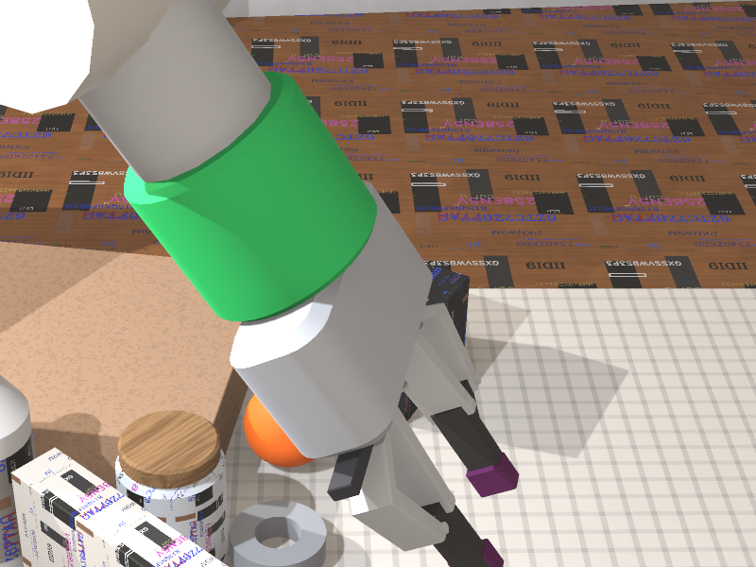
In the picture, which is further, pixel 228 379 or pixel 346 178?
pixel 228 379

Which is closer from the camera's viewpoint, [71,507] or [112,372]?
[71,507]

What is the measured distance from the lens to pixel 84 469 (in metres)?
0.930

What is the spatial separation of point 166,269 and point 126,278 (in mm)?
35

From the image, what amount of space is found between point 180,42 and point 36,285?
2.454 ft

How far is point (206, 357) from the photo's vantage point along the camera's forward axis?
3.623 ft

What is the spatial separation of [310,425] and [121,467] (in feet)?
1.502

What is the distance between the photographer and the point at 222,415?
1068 mm

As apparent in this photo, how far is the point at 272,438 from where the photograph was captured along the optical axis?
1.050 metres

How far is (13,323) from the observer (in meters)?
1.135

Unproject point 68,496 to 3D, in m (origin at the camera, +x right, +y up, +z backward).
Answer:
(-0.192, -0.132, -0.908)

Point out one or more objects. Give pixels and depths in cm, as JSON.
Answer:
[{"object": "jar", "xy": [177, 474], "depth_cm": 92.6}]

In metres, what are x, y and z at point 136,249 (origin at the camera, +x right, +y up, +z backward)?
(-0.424, 0.061, -2.565)

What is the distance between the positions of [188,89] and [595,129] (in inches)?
102.64

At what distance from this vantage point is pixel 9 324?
1134 millimetres

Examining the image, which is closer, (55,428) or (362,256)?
(362,256)

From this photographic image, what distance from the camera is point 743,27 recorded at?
11.498ft

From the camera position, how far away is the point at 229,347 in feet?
3.664
